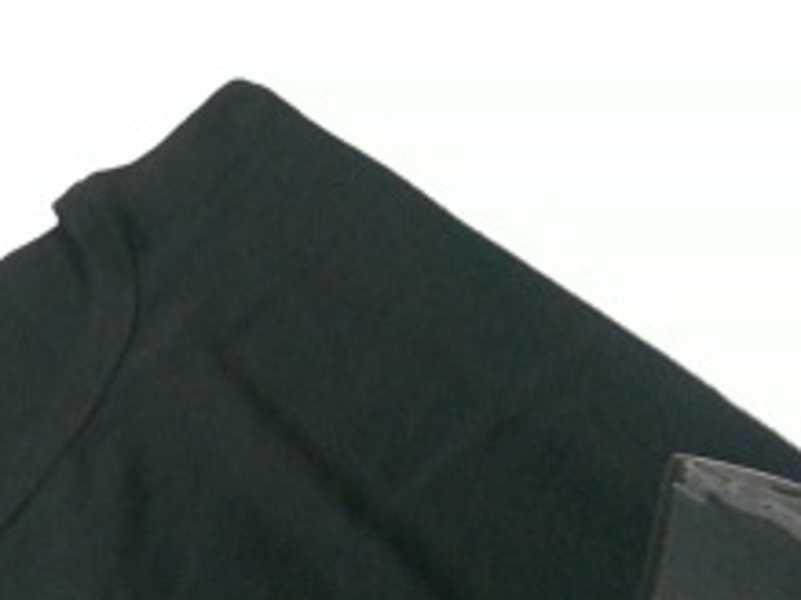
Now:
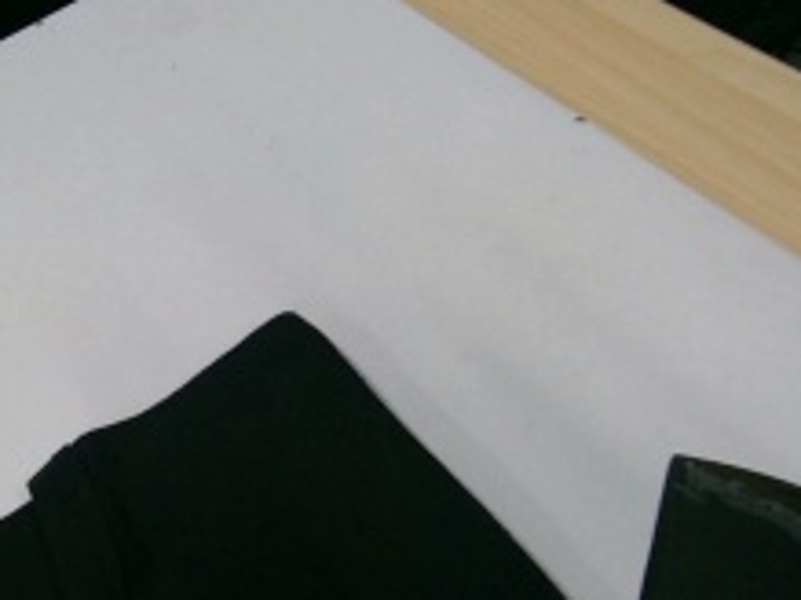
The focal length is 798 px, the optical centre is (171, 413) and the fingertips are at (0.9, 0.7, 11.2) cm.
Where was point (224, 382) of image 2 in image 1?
[197, 133]
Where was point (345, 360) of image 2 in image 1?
[304, 115]
